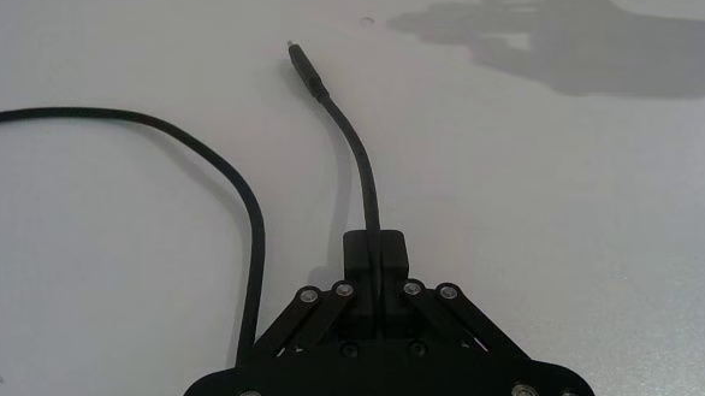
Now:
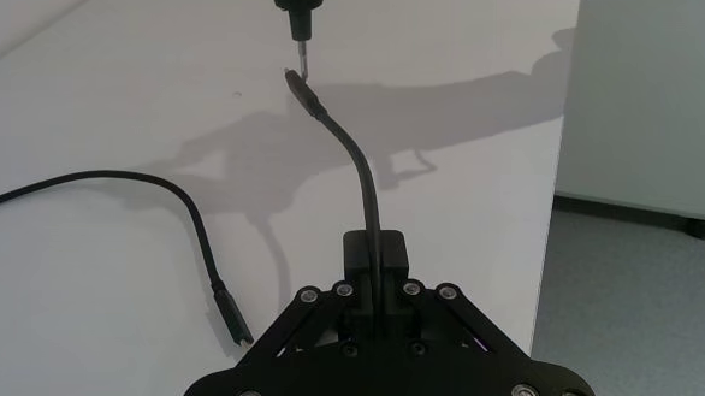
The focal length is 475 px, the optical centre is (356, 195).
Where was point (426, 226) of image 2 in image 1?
[667, 256]
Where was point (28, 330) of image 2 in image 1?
[68, 307]
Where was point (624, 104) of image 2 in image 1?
out of view
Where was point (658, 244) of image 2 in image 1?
out of view
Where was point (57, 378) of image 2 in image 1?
[98, 394]
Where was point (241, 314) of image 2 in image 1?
hidden
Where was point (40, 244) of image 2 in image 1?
[98, 183]
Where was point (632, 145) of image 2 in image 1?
out of view
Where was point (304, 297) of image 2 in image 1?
on the gripper
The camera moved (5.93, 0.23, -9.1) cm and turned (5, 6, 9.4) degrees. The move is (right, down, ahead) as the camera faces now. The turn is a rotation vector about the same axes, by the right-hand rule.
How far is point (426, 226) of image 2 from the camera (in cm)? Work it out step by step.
Same point in image 1: (667, 256)
Lens distortion: small
With the camera's turn undone = (667, 256) rotated by (-5, -6, -9.4) degrees = (612, 248)
Shift in x = 612 - 426 = 186 px
Pixels from centre = 612 - 356 = 256 px
Depth = (focal length × move right - pixels from centre × move ahead) / shift = (475 × 5.93 - 256 × (-9.1)) / 186 = (2816.75 - (-2329.6)) / 186 = 5146.35 / 186 = 27.7 cm
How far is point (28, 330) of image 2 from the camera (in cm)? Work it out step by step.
Same point in image 1: (68, 307)
Lens distortion: small
With the camera's turn undone = (68, 307) rotated by (-5, -6, -9.4) degrees = (14, 417)
Shift in y = 417 - 330 = 87 px
Pixels from centre = 417 - 195 = 222 px
Depth = (focal length × move down - pixels from centre × move ahead) / shift = (475 × 0.23 - 222 × (-9.1)) / 87 = (109.25 - (-2020.2)) / 87 = 2129.45 / 87 = 24.5 cm
